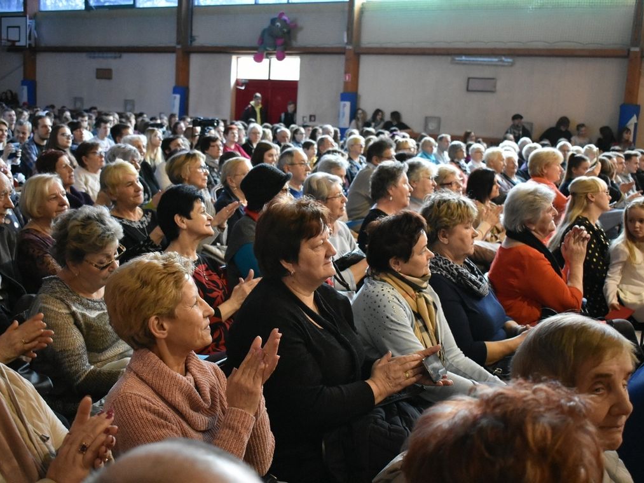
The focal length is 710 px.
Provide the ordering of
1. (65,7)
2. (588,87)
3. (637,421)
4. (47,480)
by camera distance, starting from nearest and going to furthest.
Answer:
(47,480)
(637,421)
(588,87)
(65,7)

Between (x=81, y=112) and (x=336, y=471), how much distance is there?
13.3 metres

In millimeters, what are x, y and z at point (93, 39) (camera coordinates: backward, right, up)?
(-19723, -6390, 5669)

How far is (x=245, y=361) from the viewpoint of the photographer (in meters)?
1.87

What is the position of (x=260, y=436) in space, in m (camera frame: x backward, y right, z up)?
(-1.98, -0.17, -0.54)

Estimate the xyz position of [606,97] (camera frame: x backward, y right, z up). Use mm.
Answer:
(-13772, 5465, 2770)

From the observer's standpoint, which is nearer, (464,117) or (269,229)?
(269,229)

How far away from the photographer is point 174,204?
3302mm

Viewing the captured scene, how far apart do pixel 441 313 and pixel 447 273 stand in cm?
28

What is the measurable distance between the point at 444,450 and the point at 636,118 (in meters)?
13.8

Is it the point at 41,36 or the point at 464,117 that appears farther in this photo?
the point at 41,36

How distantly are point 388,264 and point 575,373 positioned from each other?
110 centimetres

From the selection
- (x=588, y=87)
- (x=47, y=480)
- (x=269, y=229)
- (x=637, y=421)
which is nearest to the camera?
(x=47, y=480)

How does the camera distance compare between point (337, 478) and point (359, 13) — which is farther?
point (359, 13)

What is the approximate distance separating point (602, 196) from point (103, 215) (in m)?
3.07

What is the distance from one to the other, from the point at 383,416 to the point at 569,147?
7686 mm

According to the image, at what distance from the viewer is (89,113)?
14965 millimetres

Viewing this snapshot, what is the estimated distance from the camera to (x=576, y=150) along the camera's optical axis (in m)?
8.90

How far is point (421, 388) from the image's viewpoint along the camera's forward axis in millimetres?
2640

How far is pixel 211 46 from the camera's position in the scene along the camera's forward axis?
57.8 ft

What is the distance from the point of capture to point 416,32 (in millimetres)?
15330

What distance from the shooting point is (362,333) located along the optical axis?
2.73 meters

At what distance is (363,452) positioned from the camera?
2267 millimetres
